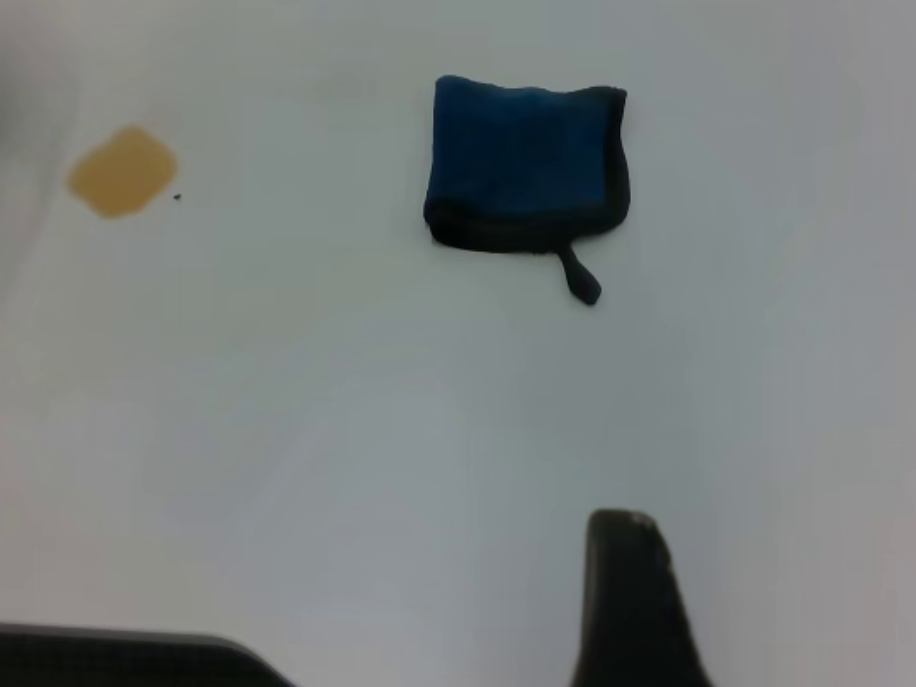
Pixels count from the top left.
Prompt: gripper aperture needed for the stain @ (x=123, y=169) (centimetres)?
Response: 5.8 centimetres

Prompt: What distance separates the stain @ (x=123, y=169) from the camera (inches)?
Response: 23.9 inches

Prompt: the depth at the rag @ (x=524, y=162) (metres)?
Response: 0.583 metres

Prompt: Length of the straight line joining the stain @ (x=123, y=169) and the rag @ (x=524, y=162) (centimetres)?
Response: 23.3 centimetres

